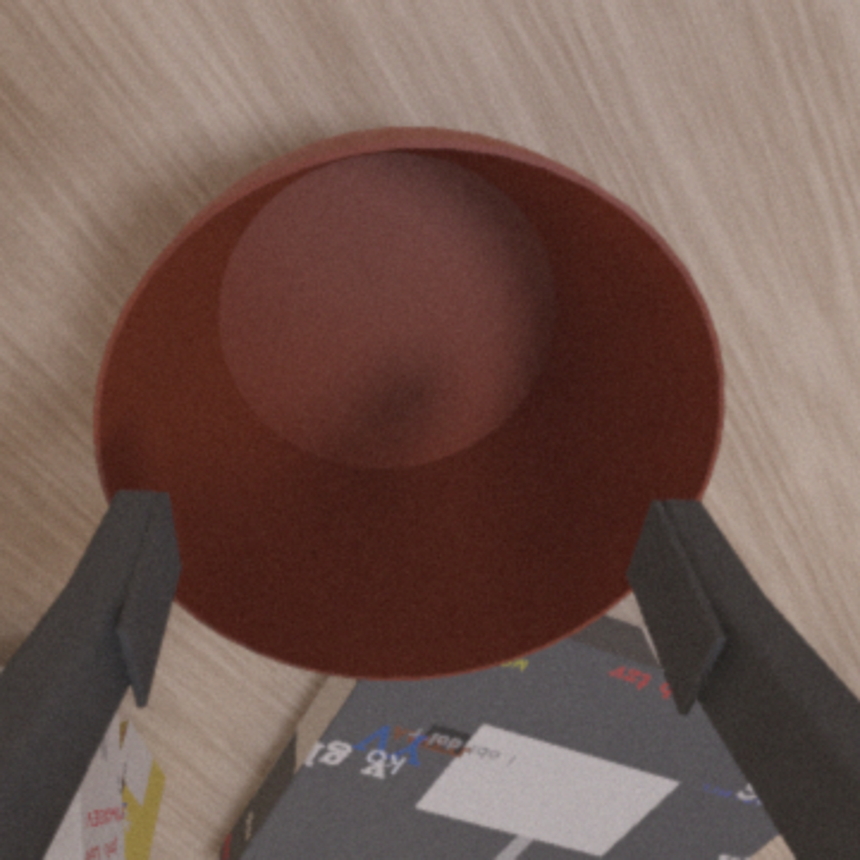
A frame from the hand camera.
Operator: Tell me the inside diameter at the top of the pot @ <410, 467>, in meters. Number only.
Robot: 0.111
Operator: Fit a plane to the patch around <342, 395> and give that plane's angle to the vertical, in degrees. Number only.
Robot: 90
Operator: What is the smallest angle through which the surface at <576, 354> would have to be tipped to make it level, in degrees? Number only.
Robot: 72
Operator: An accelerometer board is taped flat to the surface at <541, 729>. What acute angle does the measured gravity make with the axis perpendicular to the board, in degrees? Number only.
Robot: 0
